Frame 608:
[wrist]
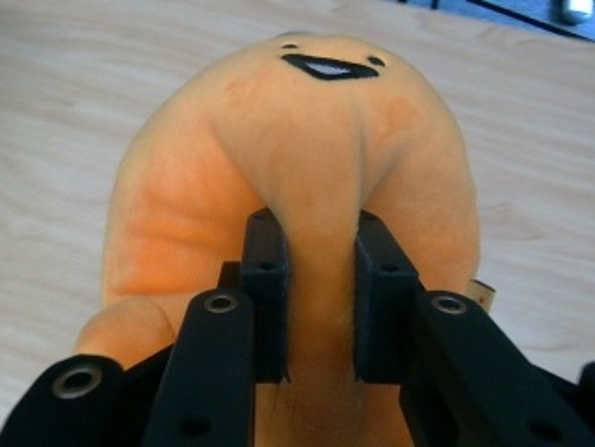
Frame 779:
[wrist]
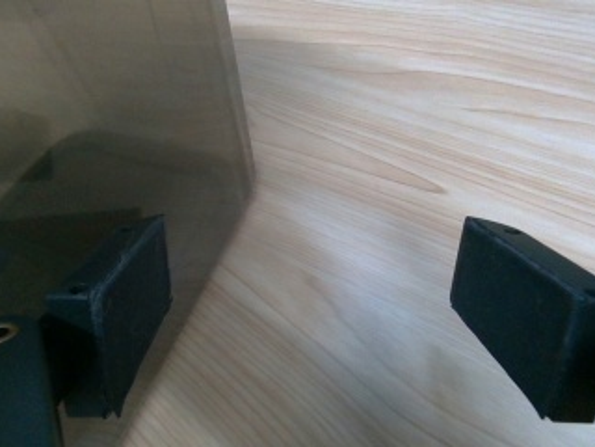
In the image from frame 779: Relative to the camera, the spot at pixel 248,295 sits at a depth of 146 mm.
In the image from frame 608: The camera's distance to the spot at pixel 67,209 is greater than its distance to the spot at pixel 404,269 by 168 mm.
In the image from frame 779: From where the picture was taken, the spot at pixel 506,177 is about 159 mm away.
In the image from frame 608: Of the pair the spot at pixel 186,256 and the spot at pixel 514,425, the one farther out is the spot at pixel 186,256.
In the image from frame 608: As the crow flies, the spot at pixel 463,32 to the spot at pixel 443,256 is 282 mm.
